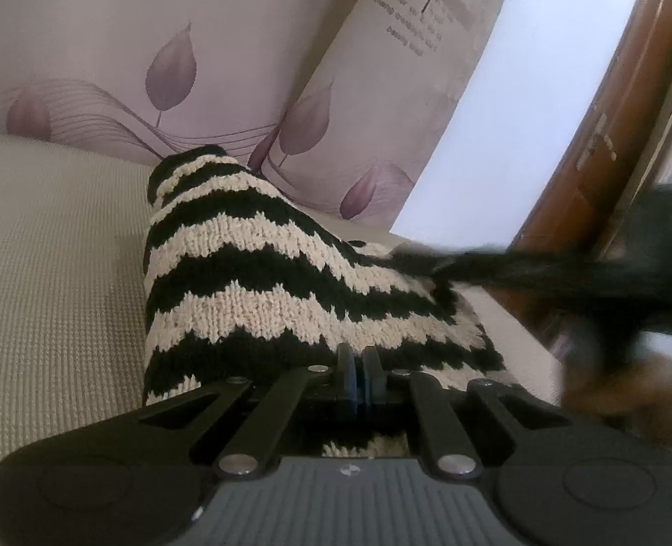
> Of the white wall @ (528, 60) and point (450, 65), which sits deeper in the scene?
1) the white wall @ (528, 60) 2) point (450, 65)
1
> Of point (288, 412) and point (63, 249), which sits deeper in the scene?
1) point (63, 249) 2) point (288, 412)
1
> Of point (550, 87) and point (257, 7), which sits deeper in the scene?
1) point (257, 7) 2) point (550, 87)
2
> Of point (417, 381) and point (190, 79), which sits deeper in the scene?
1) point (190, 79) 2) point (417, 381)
1
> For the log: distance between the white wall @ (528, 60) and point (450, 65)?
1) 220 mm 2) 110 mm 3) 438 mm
1
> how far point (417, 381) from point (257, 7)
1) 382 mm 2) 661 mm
1
